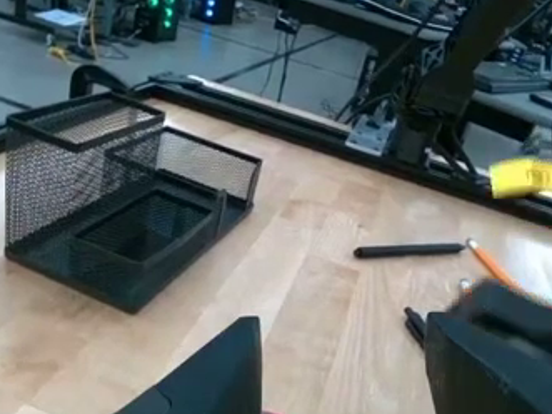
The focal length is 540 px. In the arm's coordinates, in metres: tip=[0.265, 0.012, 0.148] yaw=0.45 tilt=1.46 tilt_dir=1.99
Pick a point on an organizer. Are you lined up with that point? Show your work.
Organizer: at (127, 191)
Going straight down, the gripper lands: below the picture
Offset right in the picture ≈ -0.103 m
Offset up in the picture ≈ 0.275 m
Picture right, in the arm's axes = (cos(yaw), sin(yaw)) = (cos(0.45), sin(0.45)) = (0.900, 0.435)
Picture up, in the arm's axes = (-sin(yaw), cos(yaw)) = (-0.435, 0.900)
Move = offset right · picture right + offset up · picture up = -0.103 · (0.900, 0.435) + 0.275 · (-0.435, 0.900) = (-0.212, 0.203) m
Goal = tip + move = (0.265, 0.012) + (-0.212, 0.203) = (0.053, 0.215) m
Length of the move = √((-0.212)² + 0.203²) = 0.294 m
Lined up (within 0.02 m)? 0.294 ≥ 0.02, so no
